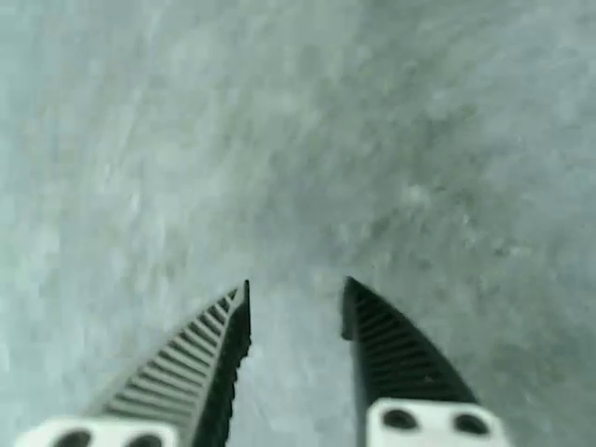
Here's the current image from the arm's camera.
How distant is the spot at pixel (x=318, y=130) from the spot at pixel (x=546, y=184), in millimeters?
75 millimeters
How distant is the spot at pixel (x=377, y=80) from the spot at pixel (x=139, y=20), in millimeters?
89 millimeters
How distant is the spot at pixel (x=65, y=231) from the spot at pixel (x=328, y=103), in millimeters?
108 millimeters
